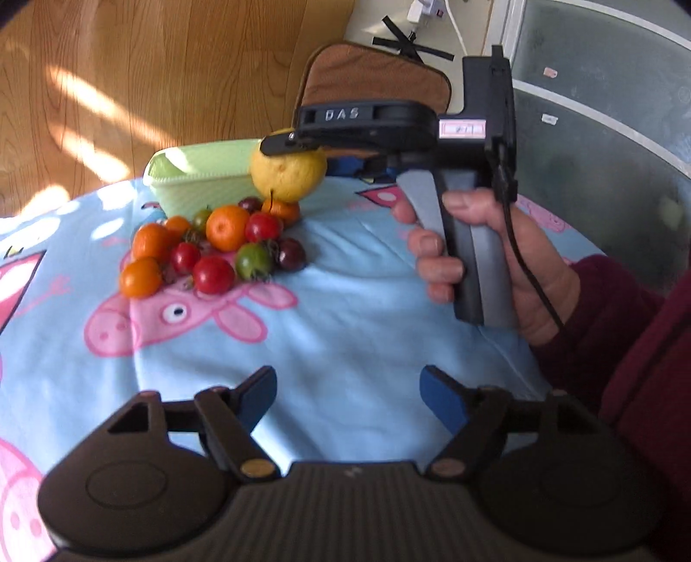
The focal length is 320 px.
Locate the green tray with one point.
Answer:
(202, 174)

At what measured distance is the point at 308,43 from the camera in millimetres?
413

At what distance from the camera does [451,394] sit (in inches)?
4.32

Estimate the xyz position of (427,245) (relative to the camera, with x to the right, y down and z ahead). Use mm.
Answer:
(47, -32, 196)

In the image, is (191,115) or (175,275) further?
(191,115)

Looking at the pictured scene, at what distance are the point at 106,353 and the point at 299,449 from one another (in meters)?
0.14

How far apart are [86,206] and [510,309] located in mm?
496

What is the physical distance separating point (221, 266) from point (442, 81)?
0.67 meters

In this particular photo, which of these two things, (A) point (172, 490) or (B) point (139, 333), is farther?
(B) point (139, 333)

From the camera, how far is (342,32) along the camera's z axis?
0.42 m

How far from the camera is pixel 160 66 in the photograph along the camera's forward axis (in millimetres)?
317

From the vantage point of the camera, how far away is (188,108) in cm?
39.8

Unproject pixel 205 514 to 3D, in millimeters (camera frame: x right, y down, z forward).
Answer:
(-26, 38, 43)

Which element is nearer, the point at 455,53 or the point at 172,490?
the point at 172,490

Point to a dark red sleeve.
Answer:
(626, 346)

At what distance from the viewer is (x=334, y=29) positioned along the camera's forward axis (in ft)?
1.35

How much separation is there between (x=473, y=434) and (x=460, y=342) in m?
0.17

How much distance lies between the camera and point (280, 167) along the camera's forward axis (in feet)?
0.80

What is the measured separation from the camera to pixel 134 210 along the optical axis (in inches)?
12.30

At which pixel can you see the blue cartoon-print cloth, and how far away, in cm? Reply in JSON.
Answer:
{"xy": [345, 311], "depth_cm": 23.4}
